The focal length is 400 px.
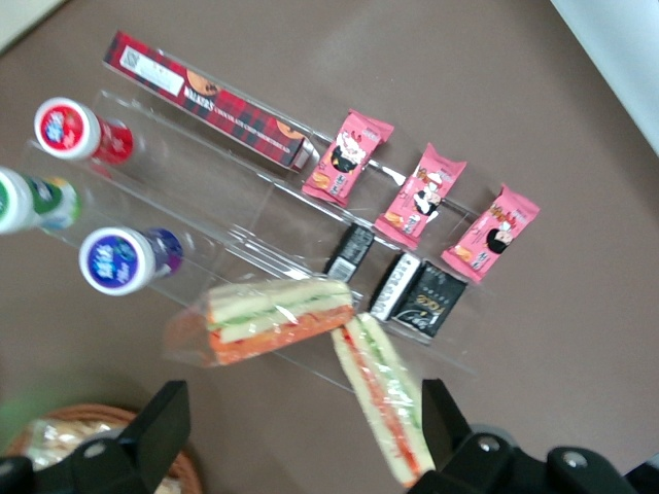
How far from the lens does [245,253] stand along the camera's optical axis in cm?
54.7

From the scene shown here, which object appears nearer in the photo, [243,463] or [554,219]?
[554,219]

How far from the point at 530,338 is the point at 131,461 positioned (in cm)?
55.7

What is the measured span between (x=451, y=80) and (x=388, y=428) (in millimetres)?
441

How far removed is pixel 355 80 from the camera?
20.98 inches

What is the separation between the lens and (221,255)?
0.550 metres

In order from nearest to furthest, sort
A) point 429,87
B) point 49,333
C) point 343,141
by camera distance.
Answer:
point 343,141, point 429,87, point 49,333

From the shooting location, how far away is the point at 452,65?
0.528 metres

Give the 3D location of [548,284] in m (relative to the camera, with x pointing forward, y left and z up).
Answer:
(0.542, -0.294, -0.051)

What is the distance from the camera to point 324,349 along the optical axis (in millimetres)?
557

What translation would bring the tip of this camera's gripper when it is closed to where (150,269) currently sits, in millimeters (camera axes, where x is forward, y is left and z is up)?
(179, 145, 35)

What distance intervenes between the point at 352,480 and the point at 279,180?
1.439 feet

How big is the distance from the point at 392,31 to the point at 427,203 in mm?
246

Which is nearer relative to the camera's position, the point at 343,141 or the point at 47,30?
the point at 343,141

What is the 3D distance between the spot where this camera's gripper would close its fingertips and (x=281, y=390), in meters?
0.439

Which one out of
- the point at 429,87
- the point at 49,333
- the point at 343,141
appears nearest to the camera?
the point at 343,141

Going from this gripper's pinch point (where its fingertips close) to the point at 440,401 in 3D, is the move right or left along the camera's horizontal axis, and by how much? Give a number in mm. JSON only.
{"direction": "right", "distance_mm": 42}

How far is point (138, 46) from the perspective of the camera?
428 mm

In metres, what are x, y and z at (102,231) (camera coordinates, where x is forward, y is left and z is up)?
(0.321, 0.189, 0.013)

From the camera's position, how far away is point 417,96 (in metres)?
0.532

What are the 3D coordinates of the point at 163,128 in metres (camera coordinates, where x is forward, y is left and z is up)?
(0.541, 0.234, 0.164)

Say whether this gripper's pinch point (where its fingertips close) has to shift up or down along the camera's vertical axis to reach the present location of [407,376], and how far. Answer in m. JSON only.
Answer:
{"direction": "down", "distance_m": 0.057}

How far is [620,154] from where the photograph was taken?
20.80 inches

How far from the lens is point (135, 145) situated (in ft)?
1.786

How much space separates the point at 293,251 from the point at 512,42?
40.5 cm

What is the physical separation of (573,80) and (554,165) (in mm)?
114

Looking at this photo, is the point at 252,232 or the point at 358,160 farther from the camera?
the point at 252,232
